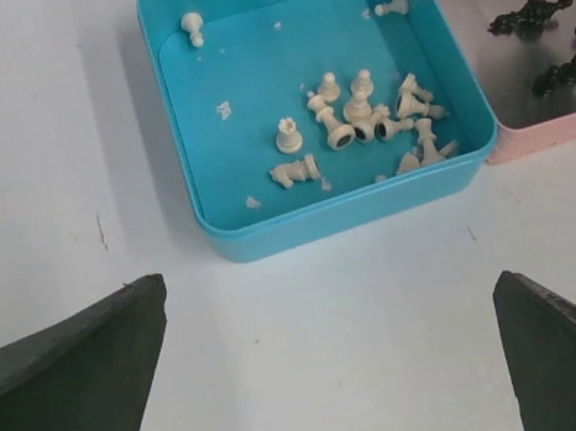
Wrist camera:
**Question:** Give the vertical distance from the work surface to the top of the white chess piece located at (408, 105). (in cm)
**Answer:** Its top is 1.8 cm up.

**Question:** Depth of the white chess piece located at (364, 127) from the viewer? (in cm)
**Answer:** Approximately 38.1 cm.

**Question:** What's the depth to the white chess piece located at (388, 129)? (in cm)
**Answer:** About 38.1 cm from the camera.

